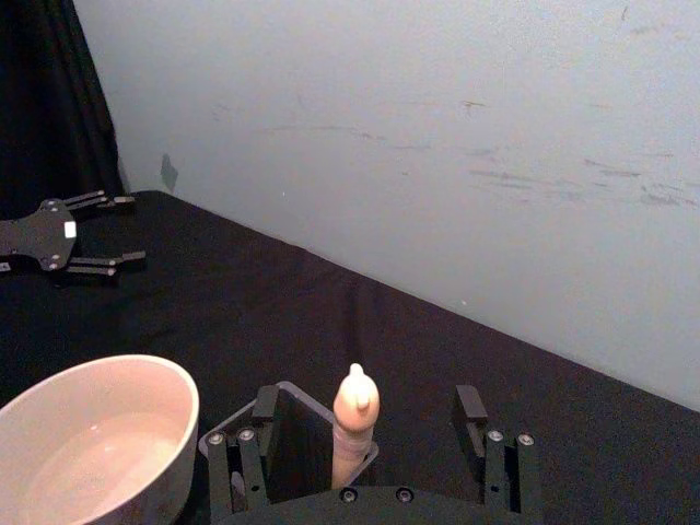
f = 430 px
The nearer to the camera, of the spot at (139, 263) and the spot at (230, 50), is the spot at (139, 263).
The nearer to the camera, of the spot at (256, 278) and the spot at (131, 352), is the spot at (131, 352).
The nearer to the camera, of the spot at (212, 252) and the spot at (628, 319), is the spot at (628, 319).
A straight line from the spot at (212, 252) to the spot at (230, 50) would be 0.274 m long.
The distance from the camera to the spot at (499, 16) comes out to 0.339 m.
The 3D distance between the spot at (256, 278) and the spot at (131, 352) comes to 0.170 m.
Measured point to point, the spot at (139, 263) and the spot at (628, 319) are 0.421 m apart.
